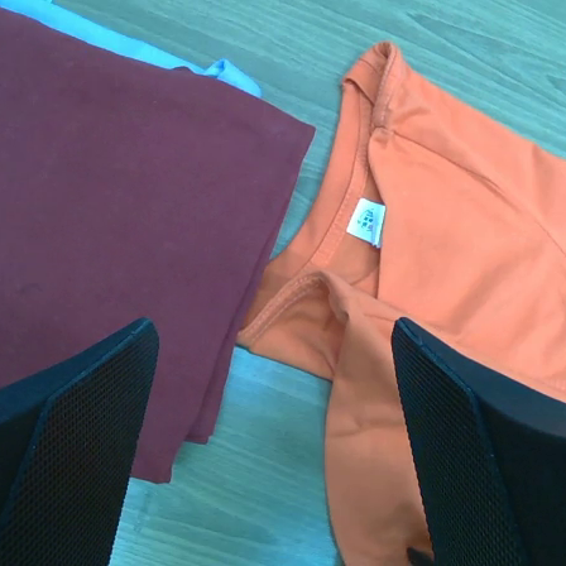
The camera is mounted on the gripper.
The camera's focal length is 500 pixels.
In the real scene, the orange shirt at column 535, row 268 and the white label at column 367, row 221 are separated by 12.4 cm, point to point.
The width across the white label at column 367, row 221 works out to 2.1 cm.
